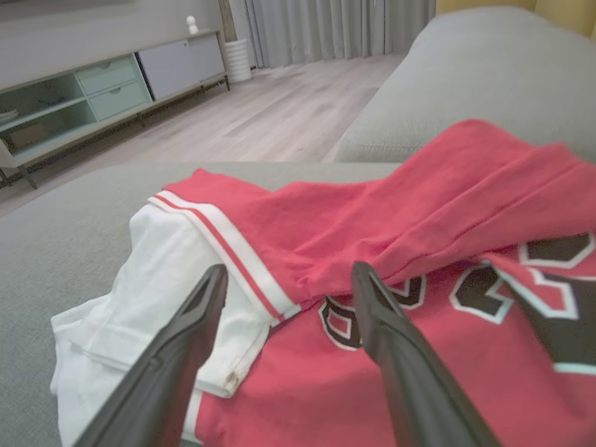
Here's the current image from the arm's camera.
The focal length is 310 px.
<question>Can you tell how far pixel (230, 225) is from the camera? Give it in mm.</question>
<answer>Around 185 millimeters.</answer>
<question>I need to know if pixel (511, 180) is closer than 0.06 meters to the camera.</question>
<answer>no</answer>
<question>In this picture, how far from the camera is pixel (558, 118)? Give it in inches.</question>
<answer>It's 17.4 inches away.</answer>
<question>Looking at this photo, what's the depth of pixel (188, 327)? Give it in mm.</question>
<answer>The depth is 83 millimeters.</answer>
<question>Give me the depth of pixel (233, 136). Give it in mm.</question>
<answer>Pixel (233, 136) sits about 1770 millimeters away.</answer>
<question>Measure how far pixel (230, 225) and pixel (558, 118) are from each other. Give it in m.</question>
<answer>0.500 meters or so.</answer>
